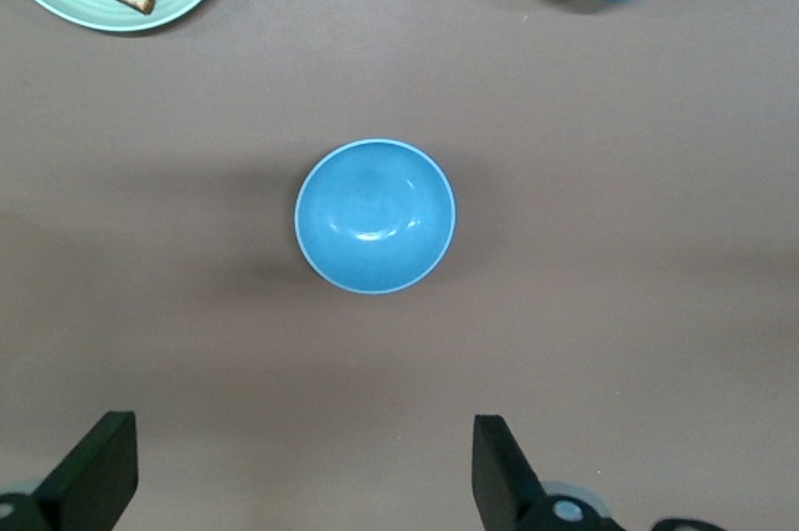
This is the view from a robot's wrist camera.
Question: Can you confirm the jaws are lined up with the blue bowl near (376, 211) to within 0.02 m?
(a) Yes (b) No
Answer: (b) No

